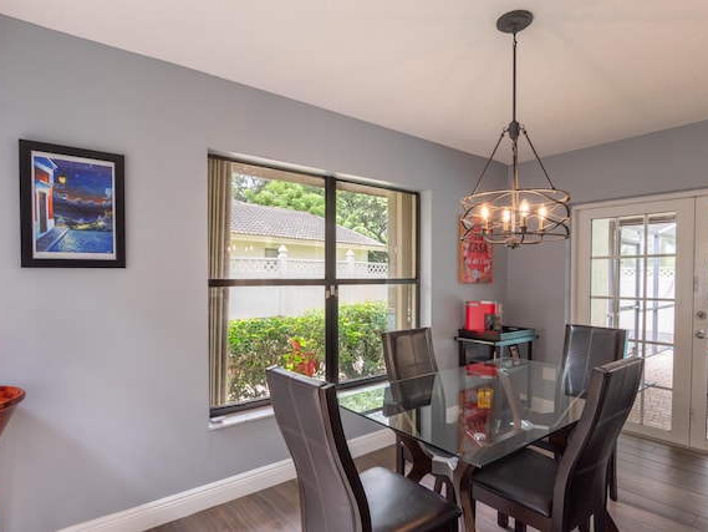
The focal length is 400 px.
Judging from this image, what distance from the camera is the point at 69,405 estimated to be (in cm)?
195

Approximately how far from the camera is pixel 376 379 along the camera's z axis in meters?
3.25

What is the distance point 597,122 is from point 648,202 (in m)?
0.88

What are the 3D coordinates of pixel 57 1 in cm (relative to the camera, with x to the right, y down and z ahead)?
(-124, -111, 173)

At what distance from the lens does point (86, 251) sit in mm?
1992

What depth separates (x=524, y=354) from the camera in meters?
3.85

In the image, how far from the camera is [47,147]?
1895mm

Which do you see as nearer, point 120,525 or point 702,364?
point 120,525

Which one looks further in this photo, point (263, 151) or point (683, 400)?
point (683, 400)

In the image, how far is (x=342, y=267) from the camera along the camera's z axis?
10.1ft

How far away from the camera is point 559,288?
3.73 meters

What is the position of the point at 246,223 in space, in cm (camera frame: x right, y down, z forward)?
(-69, -27, 263)

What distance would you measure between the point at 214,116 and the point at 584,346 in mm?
2717

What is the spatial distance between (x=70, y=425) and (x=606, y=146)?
13.8ft

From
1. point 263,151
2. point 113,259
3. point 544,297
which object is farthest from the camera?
point 544,297

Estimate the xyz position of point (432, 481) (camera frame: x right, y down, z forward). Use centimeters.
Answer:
(51, 140, 262)

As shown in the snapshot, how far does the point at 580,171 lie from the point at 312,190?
2.45 metres

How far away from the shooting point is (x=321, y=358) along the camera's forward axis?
296 centimetres

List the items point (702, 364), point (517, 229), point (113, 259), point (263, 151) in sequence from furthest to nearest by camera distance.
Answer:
point (702, 364) > point (263, 151) > point (113, 259) > point (517, 229)

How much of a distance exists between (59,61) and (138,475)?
2070 mm

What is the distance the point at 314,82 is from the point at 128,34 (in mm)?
956

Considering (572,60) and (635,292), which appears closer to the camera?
(572,60)

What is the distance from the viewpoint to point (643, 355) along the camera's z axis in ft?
10.9
